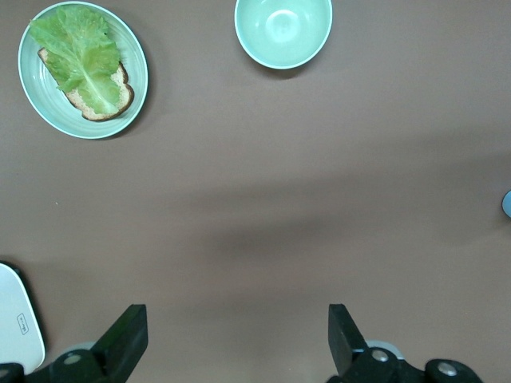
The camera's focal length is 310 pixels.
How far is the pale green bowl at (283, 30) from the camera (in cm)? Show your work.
Real span ~ 13.0 cm
Edge pixels: (237, 34), (328, 34)
Span in the image = 328 - 237 = 91 px
Distance from the camera = focal length * real span / span in the image = 310 * 13.0 / 91 = 44.3 cm
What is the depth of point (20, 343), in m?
0.551
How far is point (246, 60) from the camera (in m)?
0.487
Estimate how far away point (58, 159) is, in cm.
52.9
